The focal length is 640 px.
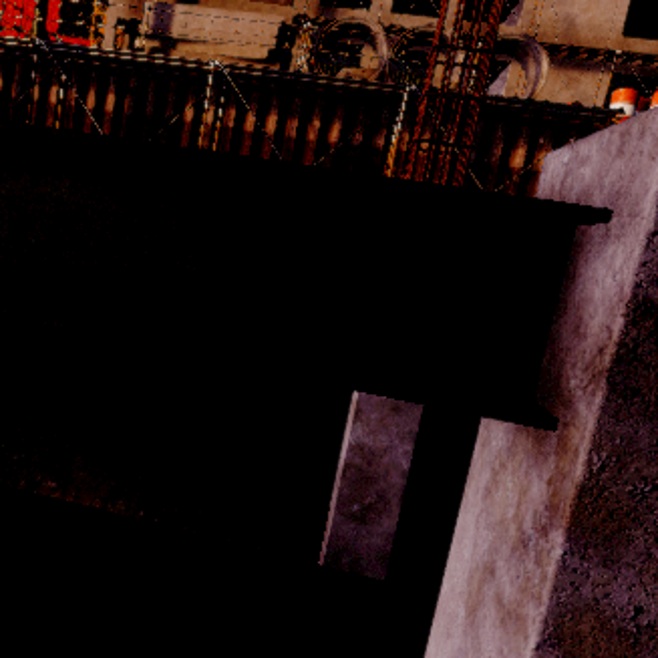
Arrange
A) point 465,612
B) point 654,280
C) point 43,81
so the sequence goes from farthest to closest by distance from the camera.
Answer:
1. point 43,81
2. point 465,612
3. point 654,280

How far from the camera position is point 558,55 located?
123 feet

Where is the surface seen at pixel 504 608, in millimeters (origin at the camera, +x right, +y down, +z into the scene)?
(303, 513, 1266)

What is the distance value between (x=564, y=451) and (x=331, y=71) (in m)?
34.3

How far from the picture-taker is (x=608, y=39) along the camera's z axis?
37524 millimetres

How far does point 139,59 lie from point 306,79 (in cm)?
361

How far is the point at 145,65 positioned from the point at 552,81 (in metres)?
29.3

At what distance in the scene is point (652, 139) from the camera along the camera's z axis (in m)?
1.06

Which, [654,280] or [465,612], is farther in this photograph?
[465,612]

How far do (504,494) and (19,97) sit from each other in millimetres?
16918

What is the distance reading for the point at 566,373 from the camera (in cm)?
120

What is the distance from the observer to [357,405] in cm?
618

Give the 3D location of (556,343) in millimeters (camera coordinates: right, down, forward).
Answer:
(396, 25, 1279)

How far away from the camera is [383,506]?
6305 millimetres

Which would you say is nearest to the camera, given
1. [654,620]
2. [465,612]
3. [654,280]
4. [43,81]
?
[654,280]

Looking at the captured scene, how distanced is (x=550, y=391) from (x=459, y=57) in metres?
15.6

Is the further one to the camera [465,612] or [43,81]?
[43,81]

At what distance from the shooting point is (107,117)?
49.1 ft

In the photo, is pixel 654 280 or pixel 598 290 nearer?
pixel 654 280

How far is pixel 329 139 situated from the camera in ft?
49.7

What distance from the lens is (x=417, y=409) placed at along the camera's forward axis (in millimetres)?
6180

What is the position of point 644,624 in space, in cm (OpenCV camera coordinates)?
(47, 45, 110)

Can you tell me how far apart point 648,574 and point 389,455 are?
5211mm
